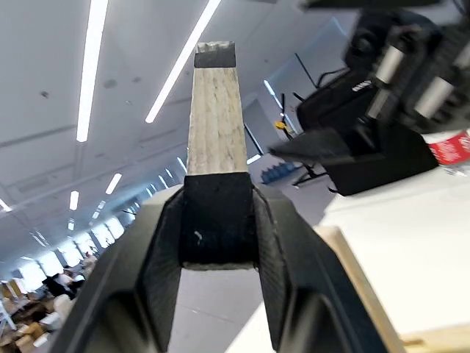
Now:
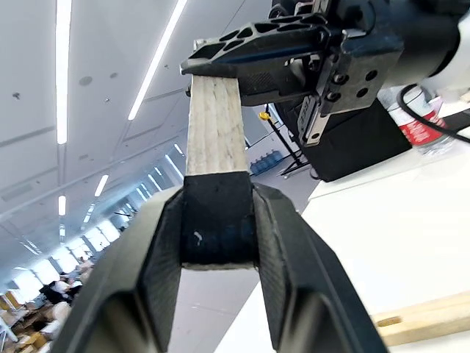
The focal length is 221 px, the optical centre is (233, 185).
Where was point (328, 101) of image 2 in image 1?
moved
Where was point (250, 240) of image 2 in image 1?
on the gripper
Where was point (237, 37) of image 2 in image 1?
moved
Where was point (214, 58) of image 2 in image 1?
moved
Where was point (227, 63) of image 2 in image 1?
moved
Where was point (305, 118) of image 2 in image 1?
moved
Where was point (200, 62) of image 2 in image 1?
moved
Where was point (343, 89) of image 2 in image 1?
moved
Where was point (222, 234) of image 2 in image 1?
on the gripper
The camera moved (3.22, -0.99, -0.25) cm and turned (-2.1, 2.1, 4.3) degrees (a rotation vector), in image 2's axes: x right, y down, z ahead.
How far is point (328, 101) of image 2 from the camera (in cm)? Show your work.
Same point in image 1: it moved, so can't triangulate
Depth by eye ~ 15.3 cm
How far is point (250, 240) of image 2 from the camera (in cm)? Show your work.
Same point in image 1: it moves with the camera, so can't triangulate
Depth by eye ~ 8.4 cm
